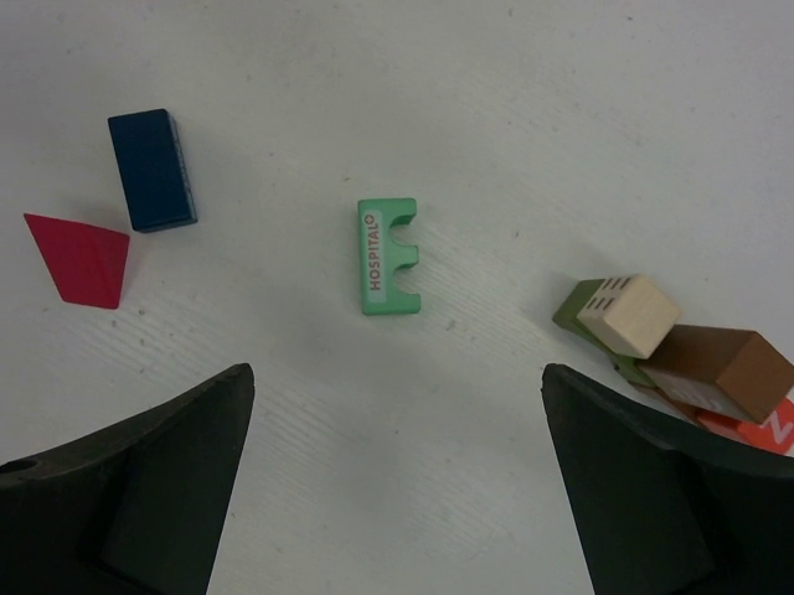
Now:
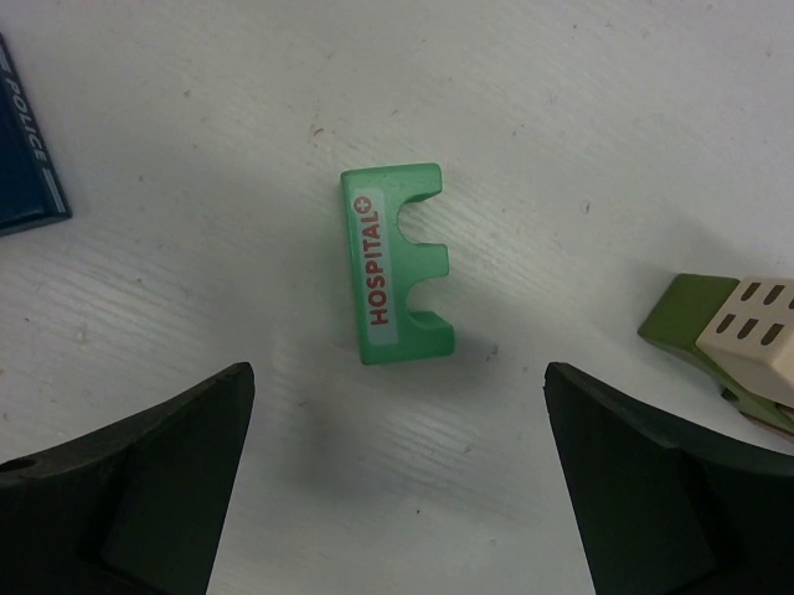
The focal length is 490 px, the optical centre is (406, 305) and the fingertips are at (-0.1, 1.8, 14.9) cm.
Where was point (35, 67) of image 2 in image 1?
[190, 139]
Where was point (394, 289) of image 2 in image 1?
[385, 270]
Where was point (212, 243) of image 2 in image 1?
[278, 242]
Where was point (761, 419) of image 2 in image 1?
[637, 382]
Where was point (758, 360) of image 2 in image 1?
[599, 318]
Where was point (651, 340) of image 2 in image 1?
[559, 322]
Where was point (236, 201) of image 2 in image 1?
[294, 217]
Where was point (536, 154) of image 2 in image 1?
[483, 199]
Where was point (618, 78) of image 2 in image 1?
[537, 155]
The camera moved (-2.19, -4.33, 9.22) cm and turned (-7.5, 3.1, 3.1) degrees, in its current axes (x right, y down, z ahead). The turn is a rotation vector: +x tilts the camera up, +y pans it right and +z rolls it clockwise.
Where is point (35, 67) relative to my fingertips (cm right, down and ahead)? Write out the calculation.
Same point in image 1: (190, 139)
Lens distortion: small
Without the rotation = (190, 139) rotated by (7.5, -3.1, -3.1) degrees = (133, 72)
Disparity in x = 133 - 35 = 98 px
Pixels from centre = 133 - 406 = -273 px
Depth = (focal length * move right - pixels from centre * move ahead) / disparity = (490 * (-2.19) - (-273) * 9.22) / 98 = (-1073.1 - (-2517.06)) / 98 = 1443.96 / 98 = 14.7 cm
Right of the camera ~ -11.3 cm
Down from the camera ~ -7.3 cm
Offset = (right, down, depth) - fingertips = (-11.3, -7.3, 14.7) - (-0.1, 1.8, 14.9) = (-11.2, -9.1, -0.2) cm
Between the fingers? no
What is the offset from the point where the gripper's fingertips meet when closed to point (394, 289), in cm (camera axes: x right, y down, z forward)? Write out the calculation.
Same point in image 1: (385, 270)
Lens distortion: small
Without the rotation = (385, 270) rotated by (7.5, -3.1, -3.1) degrees = (354, 206)
Disparity in y = 206 - 289 = -83 px
Pixels from centre = 206 - 305 = -99 px
Depth = (focal length * move down - pixels from centre * move ahead) / disparity = (490 * (-4.33) - (-99) * 9.22) / (-83) = (-2121.7 - (-912.78)) / (-83) = -1208.92 / (-83) = 14.6 cm
Right of the camera = (x - centre x) * depth / focal length = (394 - 406) * 14.6 / 490 = -0.4 cm
Down from the camera = (y - centre y) * depth / focal length = (289 - 305) * 14.6 / 490 = -0.5 cm
Offset = (right, down, depth) - fingertips = (-0.4, -0.5, 14.6) - (-0.1, 1.8, 14.9) = (-0.3, -2.3, -0.3) cm
Between the fingers? no
